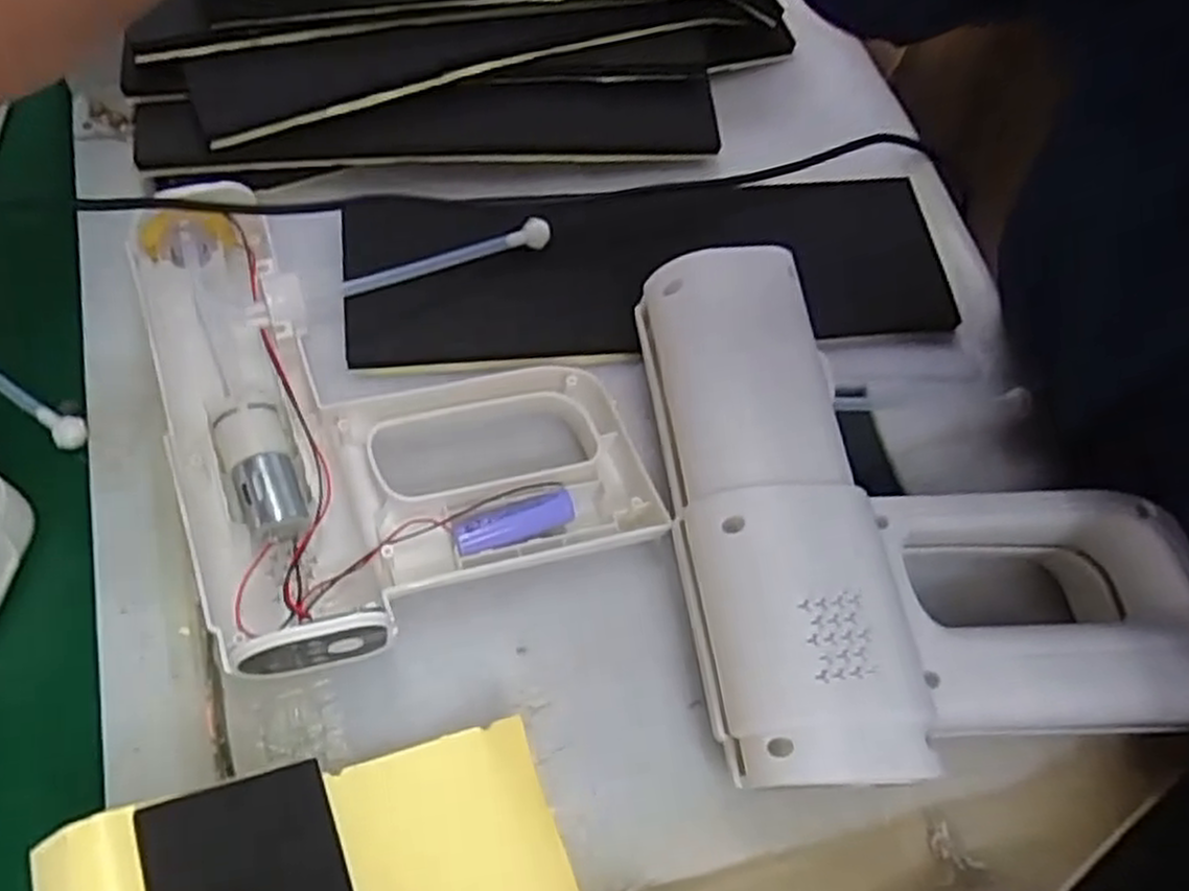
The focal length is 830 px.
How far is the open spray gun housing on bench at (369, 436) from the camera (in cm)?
36.6
